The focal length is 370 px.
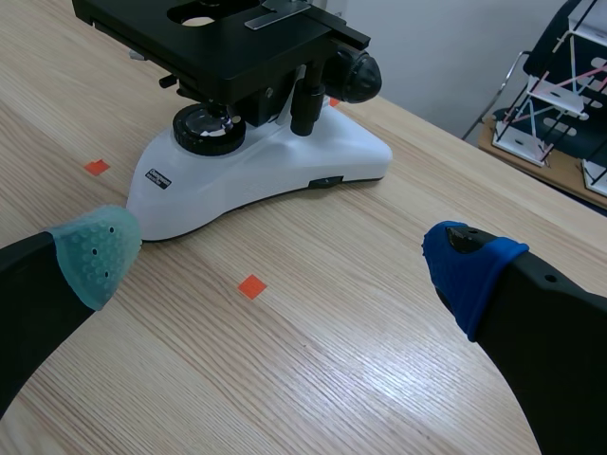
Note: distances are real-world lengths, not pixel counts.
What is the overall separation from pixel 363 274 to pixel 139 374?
218 mm

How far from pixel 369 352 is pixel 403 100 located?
1.33 metres

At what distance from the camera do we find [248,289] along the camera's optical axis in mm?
341

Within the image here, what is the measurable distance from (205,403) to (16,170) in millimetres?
306

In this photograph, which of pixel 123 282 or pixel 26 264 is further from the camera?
pixel 123 282

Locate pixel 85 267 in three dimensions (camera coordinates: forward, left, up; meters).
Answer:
(0.093, 0.056, -0.011)

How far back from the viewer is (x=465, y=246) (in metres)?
0.10

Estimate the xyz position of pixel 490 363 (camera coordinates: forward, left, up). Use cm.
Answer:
(34.4, -16.9, -12.9)

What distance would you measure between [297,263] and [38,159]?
29.4 centimetres

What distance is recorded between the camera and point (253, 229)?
15.16 inches

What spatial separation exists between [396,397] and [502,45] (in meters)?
1.34

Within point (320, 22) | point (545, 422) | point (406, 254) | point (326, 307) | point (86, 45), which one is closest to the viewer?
point (545, 422)

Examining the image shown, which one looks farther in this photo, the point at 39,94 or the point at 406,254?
the point at 39,94

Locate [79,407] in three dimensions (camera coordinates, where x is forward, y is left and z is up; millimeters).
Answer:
(259, 163, -129)

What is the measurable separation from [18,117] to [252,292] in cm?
34.4

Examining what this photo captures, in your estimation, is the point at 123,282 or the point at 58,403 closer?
the point at 58,403

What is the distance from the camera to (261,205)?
408mm

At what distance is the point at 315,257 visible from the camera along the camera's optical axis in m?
0.38

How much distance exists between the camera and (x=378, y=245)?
405 millimetres

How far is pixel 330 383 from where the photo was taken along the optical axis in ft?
1.00

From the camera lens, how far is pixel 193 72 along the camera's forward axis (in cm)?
21.8

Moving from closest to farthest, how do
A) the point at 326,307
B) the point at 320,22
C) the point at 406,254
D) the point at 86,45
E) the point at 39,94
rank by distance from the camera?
the point at 320,22
the point at 326,307
the point at 406,254
the point at 39,94
the point at 86,45

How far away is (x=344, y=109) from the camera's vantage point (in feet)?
1.84
